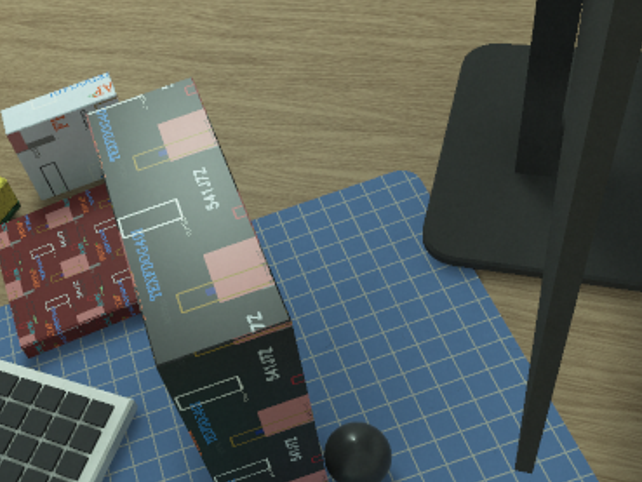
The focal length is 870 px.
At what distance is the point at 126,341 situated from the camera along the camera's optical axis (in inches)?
23.77

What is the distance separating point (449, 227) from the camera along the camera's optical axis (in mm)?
626

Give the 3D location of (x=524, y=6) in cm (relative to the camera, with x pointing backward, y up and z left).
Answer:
(-77.4, 19.7, -16.8)

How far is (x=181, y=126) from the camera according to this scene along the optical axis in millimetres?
431

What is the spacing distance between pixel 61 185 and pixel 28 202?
0.033 metres

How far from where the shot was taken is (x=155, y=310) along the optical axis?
36.4 centimetres

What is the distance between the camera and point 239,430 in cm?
41.1

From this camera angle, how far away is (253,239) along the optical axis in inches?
15.07

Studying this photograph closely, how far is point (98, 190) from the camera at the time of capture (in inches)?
26.54

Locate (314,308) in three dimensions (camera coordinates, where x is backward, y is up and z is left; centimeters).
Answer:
(-60.7, -4.7, 0.6)

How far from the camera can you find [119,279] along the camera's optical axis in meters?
0.619
